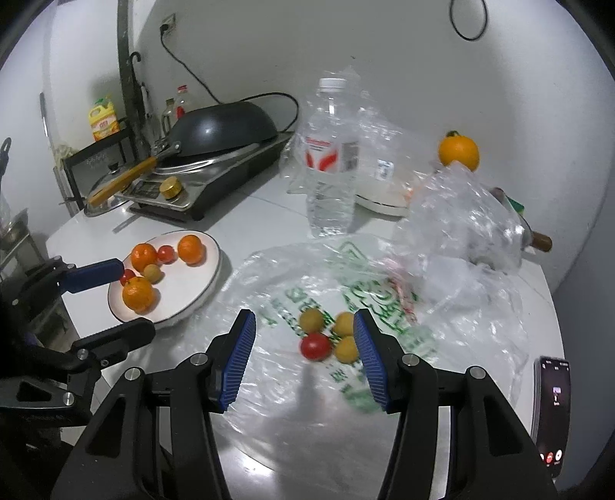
**I'd like to know the width of the red tomato at (314, 346).**
1.2 inches

**what depth is the plate at (184, 287) at**
11.2 inches

**Can you tell how far the red tomato at (314, 346) is from the camera?**
8.0 inches

**Compute the depth of the yellow fruit at (346, 353) in camera coordinates.**
7.8 inches

